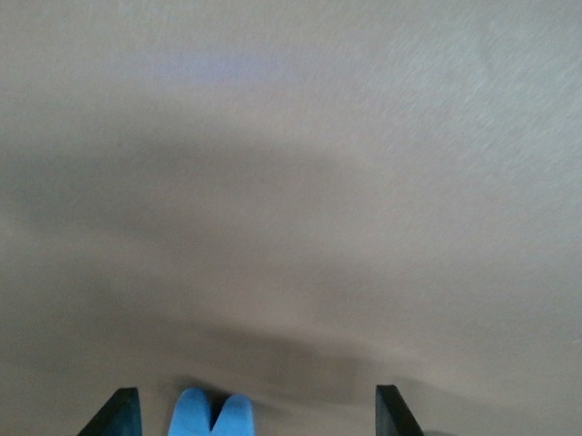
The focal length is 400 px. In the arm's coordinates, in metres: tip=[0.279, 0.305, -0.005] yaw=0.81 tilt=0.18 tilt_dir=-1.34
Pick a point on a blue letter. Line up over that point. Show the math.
Blue letter: at (234, 431)
Where the gripper would land: (261, 386)
Error right in the picture ≈ -0.009 m
Error up in the picture ≈ -0.013 m
Picture right, in the arm's axes = (cos(yaw), sin(yaw)) = (cos(0.81), sin(0.81)) = (0.689, 0.724)
Picture up, in the arm's axes = (-sin(yaw), cos(yaw)) = (-0.724, 0.689)
Move = error right * picture right + error up * picture up = -0.009 * (0.689, 0.724) + (-0.013) * (-0.724, 0.689) = (0.003, -0.015) m
Target = tip + move = (0.279, 0.305) + (0.003, -0.015) = (0.282, 0.290) m
Length of the move = sqrt(0.003^2 + (-0.015)^2) = 0.015 m
Lined up already (within 0.02 m)? 0.015 < 0.02, so yes
